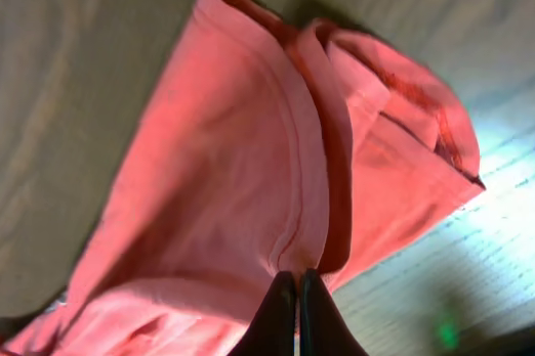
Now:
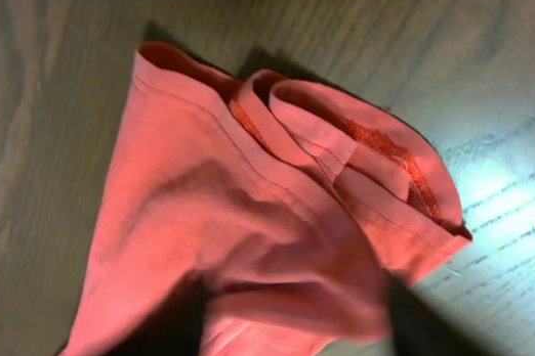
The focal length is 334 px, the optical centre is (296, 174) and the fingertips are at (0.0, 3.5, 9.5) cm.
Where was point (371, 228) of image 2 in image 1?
[397, 175]
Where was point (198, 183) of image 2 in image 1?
[239, 127]
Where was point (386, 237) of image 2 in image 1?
[411, 184]
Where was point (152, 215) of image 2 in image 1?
[187, 159]
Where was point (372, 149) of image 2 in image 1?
[408, 101]
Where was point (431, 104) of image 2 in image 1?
[448, 62]
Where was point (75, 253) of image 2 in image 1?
[98, 200]
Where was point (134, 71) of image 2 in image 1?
[197, 3]
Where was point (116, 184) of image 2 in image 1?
[153, 118]
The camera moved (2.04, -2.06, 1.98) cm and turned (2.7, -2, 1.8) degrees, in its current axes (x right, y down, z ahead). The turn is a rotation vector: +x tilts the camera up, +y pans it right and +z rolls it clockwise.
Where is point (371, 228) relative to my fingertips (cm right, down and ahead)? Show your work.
In image 1: (397, 175)
Lens distortion: small
With the camera's turn undone = (397, 175) rotated by (-2.7, 2, -1.8) degrees = (410, 187)
Shift in y = 187 - 228 = -41 px
Pixels from centre = 187 - 174 = 13 px
Depth = (focal length * move down - pixels from centre * move ahead) / shift = (334 * (-2.06) - 13 * 1.98) / (-41) = (-688.04 - 25.74) / (-41) = -713.78 / (-41) = 17.4 cm
Right of the camera = (x - centre x) * depth / focal length = (371 - 296) * 17.4 / 334 = 3.9 cm
Down from the camera = (y - centre y) * depth / focal length = (228 - 174) * 17.4 / 334 = 2.8 cm
From the fingertips = (right, down, depth) - fingertips = (3.9, 2.8, 17.4) - (0.0, 3.5, 9.5) = (3.9, -0.7, 7.9) cm
Between the fingers? no
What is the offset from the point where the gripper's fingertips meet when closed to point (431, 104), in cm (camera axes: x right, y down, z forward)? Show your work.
In image 1: (448, 62)
Lens distortion: small
With the camera's turn undone = (448, 62) rotated by (-2.7, 2, -1.8) degrees = (457, 73)
Shift in y = 73 - 104 = -31 px
Pixels from centre = 73 - 174 = -101 px
Depth = (focal length * move down - pixels from centre * move ahead) / shift = (334 * (-2.06) - (-101) * 1.98) / (-31) = (-688.04 - (-199.98)) / (-31) = -488.06 / (-31) = 15.7 cm
Right of the camera = (x - centre x) * depth / focal length = (431 - 296) * 15.7 / 334 = 6.3 cm
Down from the camera = (y - centre y) * depth / focal length = (104 - 174) * 15.7 / 334 = -3.3 cm
From the fingertips = (right, down, depth) - fingertips = (6.3, -3.3, 15.7) - (0.0, 3.5, 9.5) = (6.3, -6.8, 6.2) cm
Between the fingers? no
